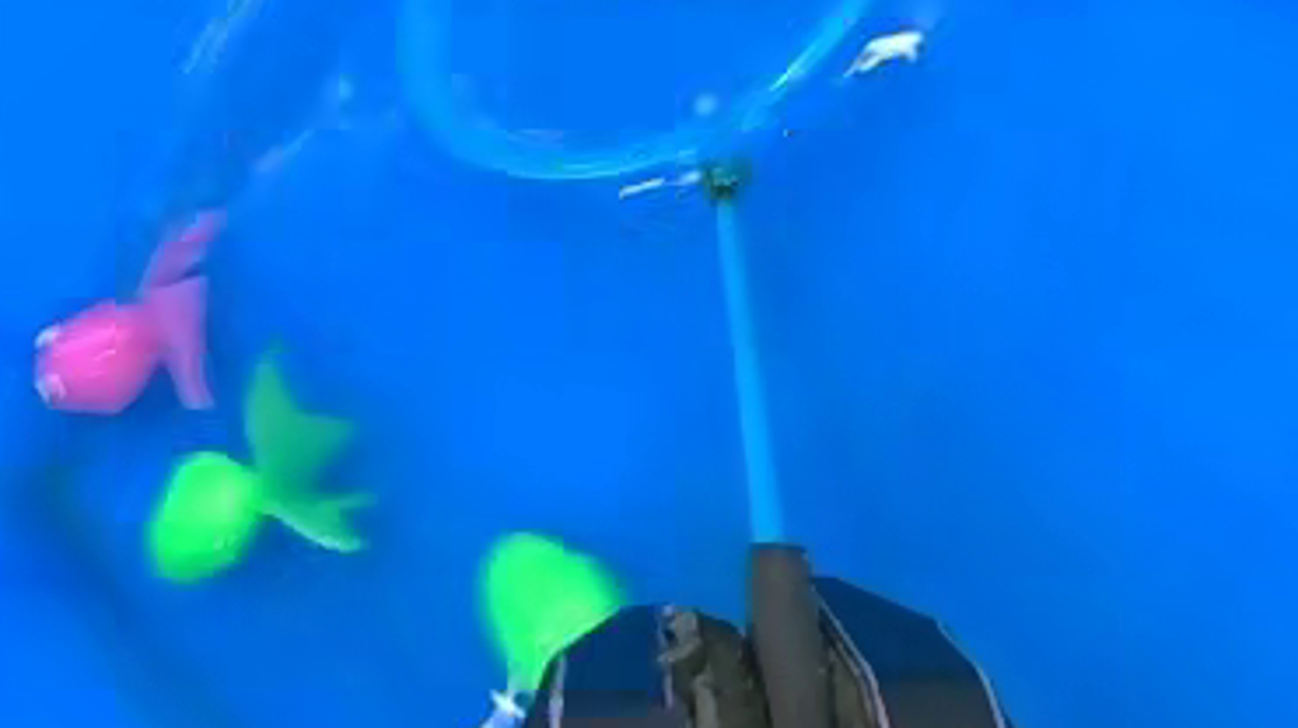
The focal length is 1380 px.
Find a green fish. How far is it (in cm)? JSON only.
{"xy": [222, 502], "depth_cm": 20.4}
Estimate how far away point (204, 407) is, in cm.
21.8
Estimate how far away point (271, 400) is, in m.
0.21
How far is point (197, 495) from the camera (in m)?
0.20
